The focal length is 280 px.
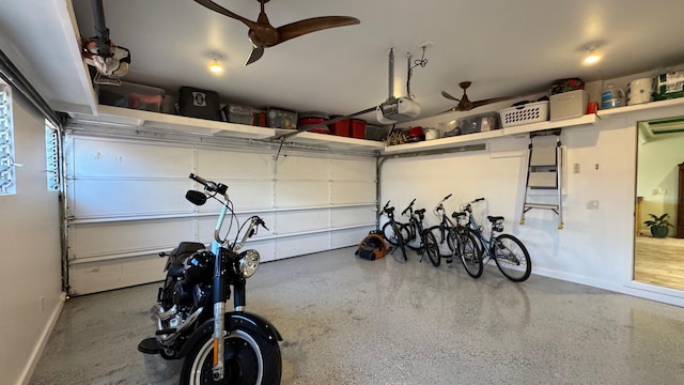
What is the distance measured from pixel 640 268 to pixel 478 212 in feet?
7.74

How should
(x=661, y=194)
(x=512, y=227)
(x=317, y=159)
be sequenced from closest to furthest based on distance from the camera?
1. (x=512, y=227)
2. (x=317, y=159)
3. (x=661, y=194)

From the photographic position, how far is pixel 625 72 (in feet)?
11.2

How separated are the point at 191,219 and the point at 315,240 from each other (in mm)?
2337

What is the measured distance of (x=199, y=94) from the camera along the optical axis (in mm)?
3754

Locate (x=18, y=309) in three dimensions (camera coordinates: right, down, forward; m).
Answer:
(-2.12, 0.77, 1.84)

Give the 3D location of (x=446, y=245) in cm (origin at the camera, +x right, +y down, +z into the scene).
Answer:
(197, 100, 531)

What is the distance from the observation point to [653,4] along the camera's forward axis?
6.83 feet

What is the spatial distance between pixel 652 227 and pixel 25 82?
1132 cm

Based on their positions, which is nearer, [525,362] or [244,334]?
[244,334]

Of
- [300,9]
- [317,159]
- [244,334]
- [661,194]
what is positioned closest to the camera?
[244,334]

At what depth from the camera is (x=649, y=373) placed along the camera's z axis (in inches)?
79.4

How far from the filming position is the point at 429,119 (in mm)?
5652

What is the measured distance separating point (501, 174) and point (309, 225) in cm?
351

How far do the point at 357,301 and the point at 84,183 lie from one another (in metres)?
3.60

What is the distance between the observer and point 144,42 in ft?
8.48

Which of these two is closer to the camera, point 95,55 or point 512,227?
point 95,55

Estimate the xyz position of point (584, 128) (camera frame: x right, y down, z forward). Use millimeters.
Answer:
(3248, -853, 3773)

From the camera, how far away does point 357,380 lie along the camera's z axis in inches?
76.6

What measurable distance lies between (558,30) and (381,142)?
3.50 meters

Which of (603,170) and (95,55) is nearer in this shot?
(95,55)

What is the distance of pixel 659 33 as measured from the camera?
98.3 inches

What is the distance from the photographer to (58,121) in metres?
3.06
